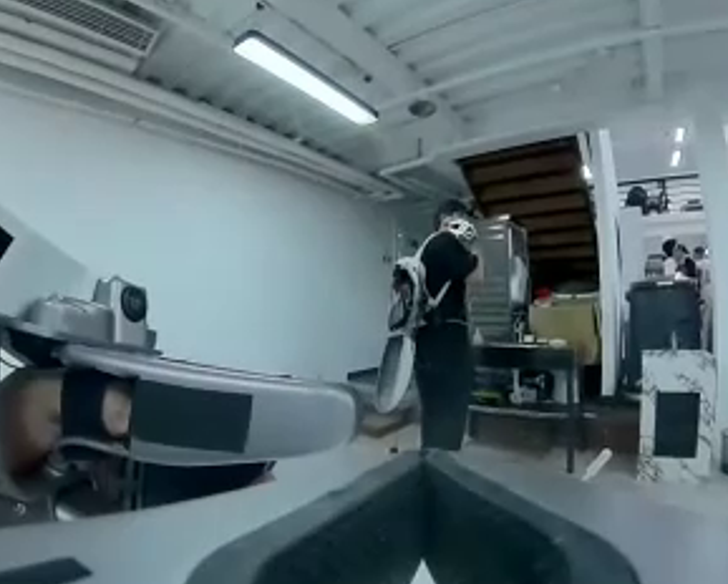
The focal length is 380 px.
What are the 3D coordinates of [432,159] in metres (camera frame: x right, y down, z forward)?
(0.633, -1.276, 3.475)

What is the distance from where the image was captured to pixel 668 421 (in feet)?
5.919

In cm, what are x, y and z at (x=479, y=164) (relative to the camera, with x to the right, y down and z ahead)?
(118.4, -132.9, 368.1)

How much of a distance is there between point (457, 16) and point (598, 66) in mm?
1188

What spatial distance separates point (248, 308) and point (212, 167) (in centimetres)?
125.0

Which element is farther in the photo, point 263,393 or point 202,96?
point 202,96

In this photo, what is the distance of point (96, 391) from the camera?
0.113 metres

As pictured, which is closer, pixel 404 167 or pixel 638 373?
pixel 638 373

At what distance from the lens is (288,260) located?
373.3 cm

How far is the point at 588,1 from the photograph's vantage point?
5.174 ft

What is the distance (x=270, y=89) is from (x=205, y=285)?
1663 mm

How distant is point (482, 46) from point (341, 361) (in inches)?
131.82

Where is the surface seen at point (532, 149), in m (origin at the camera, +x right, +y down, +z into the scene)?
(1.629, -1.400, 3.315)

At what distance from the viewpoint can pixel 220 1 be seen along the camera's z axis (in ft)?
6.053

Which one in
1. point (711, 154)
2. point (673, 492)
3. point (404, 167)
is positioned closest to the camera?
point (673, 492)

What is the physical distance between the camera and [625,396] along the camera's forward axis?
8.456 feet

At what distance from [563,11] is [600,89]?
3.311 feet

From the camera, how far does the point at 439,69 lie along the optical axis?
8.146 feet

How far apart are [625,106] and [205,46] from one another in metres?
3.151

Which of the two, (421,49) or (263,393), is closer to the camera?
(263,393)

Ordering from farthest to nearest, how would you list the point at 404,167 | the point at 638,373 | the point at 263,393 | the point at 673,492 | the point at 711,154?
1. the point at 404,167
2. the point at 638,373
3. the point at 711,154
4. the point at 673,492
5. the point at 263,393

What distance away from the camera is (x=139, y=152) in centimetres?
264.0

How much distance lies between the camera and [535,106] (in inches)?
108.15
